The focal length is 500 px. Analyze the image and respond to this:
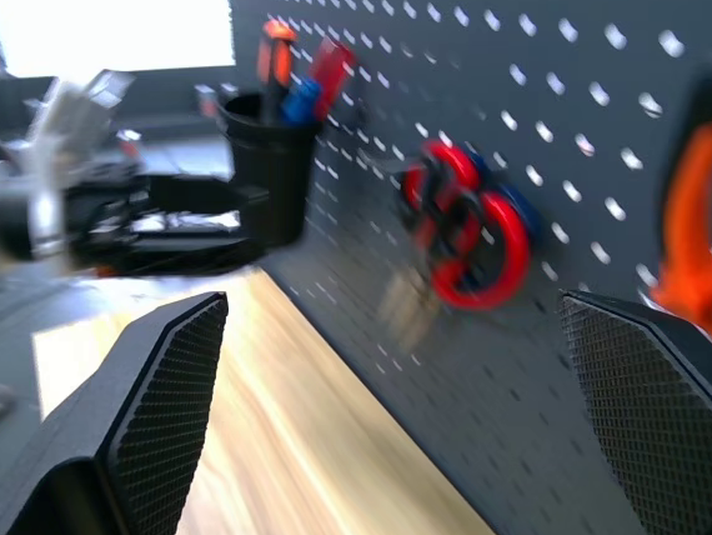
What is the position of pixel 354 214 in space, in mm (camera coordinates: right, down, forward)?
(-1, -45, 423)

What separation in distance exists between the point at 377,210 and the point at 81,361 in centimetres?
37.7

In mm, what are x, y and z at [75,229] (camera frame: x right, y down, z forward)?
(-156, -21, 269)

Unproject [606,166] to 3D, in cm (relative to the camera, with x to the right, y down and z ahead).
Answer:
(10.8, -4.3, 21.3)

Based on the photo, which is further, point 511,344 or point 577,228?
point 511,344

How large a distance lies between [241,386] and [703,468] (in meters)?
0.480

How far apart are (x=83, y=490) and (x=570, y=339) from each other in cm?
9.0

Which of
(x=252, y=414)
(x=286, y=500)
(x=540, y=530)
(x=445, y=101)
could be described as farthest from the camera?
(x=252, y=414)

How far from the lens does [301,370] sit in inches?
20.80

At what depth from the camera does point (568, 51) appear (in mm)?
212

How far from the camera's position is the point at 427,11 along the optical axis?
0.274 metres

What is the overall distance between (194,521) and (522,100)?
0.379 meters

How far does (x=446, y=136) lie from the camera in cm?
28.8

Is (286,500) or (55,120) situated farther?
(286,500)

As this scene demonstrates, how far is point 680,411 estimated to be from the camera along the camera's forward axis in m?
0.069

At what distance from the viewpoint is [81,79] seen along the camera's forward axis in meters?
0.257

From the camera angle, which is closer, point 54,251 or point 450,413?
point 54,251

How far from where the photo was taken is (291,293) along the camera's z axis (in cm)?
63.9

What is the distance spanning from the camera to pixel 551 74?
8.75 inches

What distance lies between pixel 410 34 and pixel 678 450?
10.84 inches

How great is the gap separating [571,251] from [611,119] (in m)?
0.065

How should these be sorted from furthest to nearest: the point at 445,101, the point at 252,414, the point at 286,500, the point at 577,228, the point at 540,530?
the point at 252,414 > the point at 286,500 > the point at 540,530 > the point at 445,101 > the point at 577,228

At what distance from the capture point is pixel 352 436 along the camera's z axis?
459 millimetres
